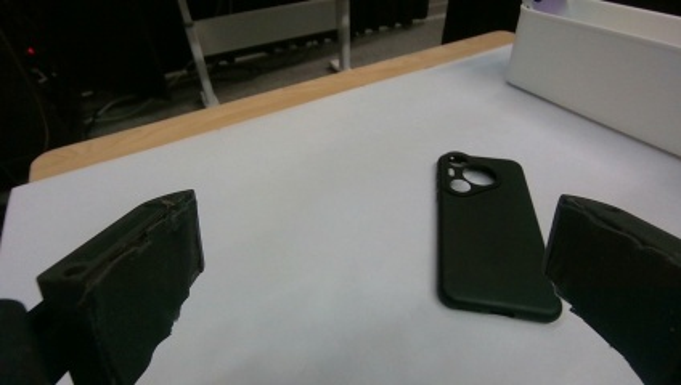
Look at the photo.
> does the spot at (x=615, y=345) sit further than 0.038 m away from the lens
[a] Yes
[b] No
[a] Yes
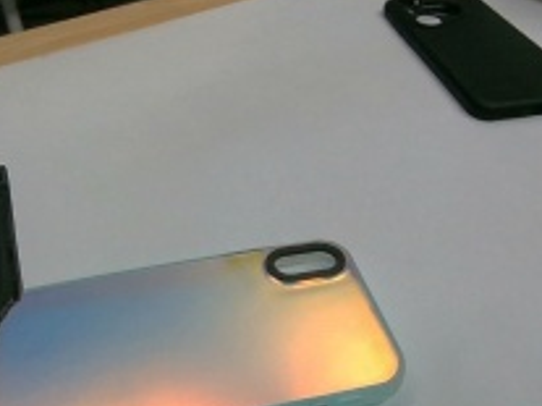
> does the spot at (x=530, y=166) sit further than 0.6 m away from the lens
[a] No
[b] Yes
[a] No
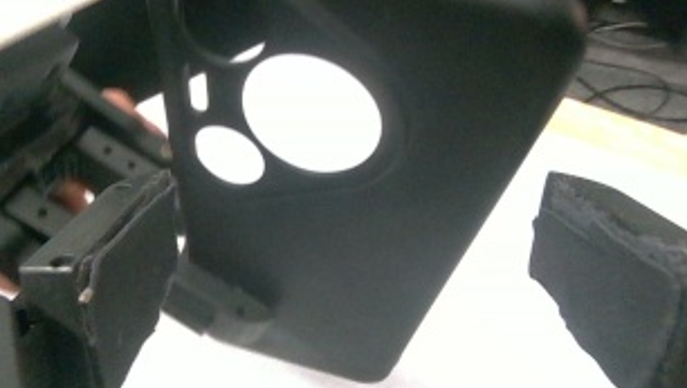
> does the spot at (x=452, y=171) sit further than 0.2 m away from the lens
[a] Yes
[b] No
[b] No
